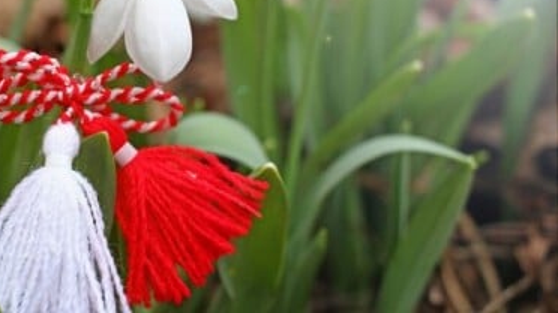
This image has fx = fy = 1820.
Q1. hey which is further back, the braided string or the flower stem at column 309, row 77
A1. The flower stem

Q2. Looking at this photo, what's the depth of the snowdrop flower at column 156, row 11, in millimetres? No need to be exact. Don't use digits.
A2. Three hundred thirty-one millimetres

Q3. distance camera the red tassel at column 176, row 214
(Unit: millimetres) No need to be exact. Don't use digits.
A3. Three hundred forty-three millimetres

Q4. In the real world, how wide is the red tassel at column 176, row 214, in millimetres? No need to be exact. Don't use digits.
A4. Twenty-nine millimetres

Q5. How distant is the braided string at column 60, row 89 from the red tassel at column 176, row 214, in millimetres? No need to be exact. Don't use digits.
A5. Thirty-three millimetres

